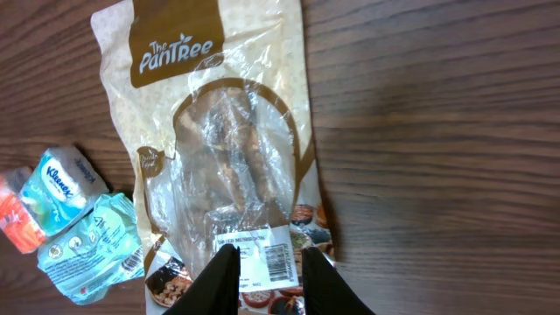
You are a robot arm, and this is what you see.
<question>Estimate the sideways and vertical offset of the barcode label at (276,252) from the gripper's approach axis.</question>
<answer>left: 0.1 cm / down: 5.6 cm</answer>
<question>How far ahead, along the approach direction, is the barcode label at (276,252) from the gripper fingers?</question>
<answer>around 6.4 cm</answer>
